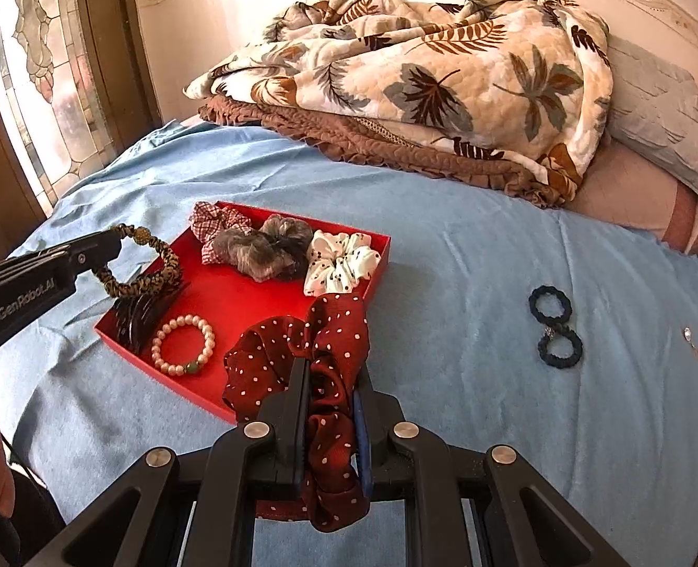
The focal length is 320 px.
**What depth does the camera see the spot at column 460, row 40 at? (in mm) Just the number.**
396

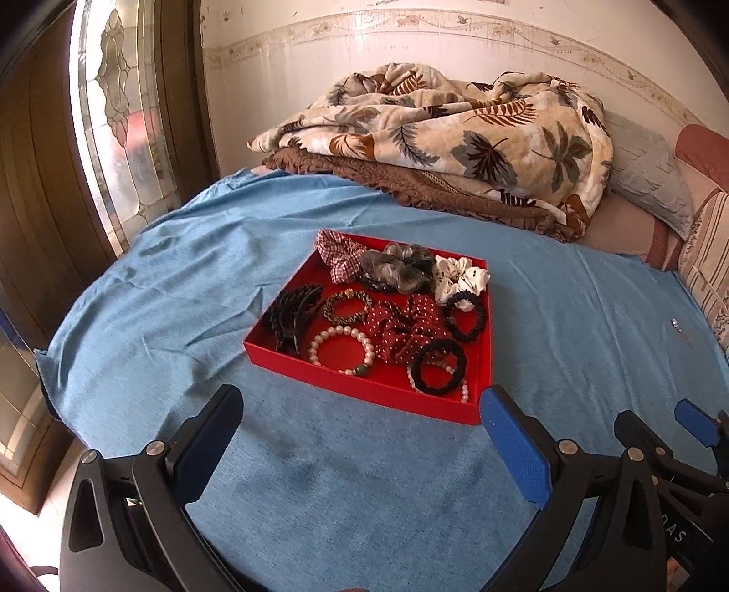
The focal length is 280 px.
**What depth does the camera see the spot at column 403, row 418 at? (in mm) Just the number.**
237

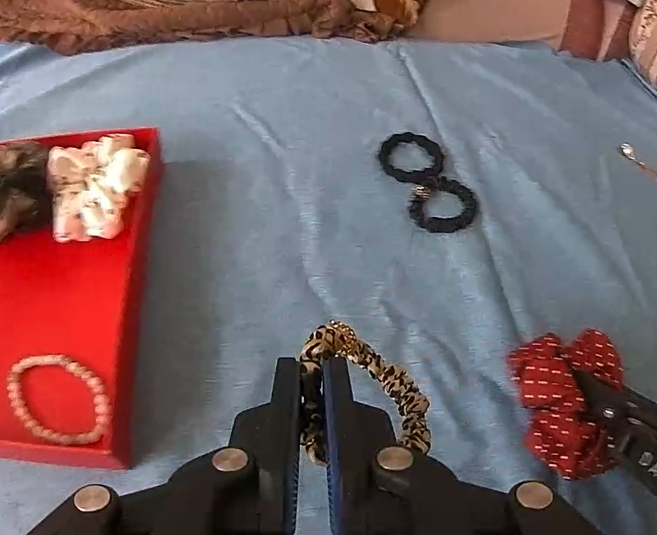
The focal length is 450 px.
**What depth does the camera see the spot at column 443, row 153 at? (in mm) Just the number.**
363

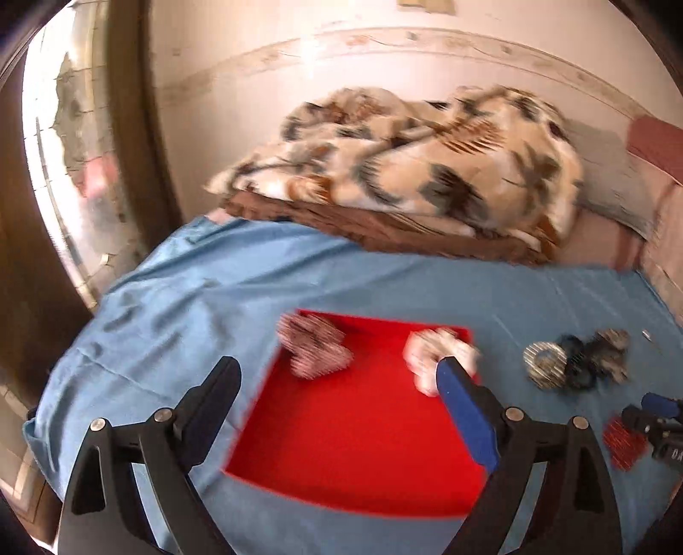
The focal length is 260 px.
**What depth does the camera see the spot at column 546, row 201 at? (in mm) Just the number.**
406

